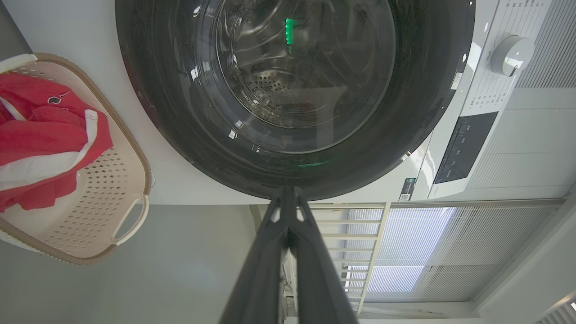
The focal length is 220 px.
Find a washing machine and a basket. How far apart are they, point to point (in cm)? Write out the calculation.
Washing machine: pixel (315, 95), depth ~ 40.7 cm
Basket: pixel (69, 231), depth ~ 39.5 cm
Gap in the image plane ~ 53.1 cm
Depth gap = 40.7 - 39.5 = 1.2 cm
Total distance = sqrt(gap in the image plane**2 + depth gap**2) = sqrt(53.1**2 + 1.2**2) = 53.1 cm
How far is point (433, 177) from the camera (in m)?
0.506
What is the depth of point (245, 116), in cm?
43.2
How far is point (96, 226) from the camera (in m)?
0.408
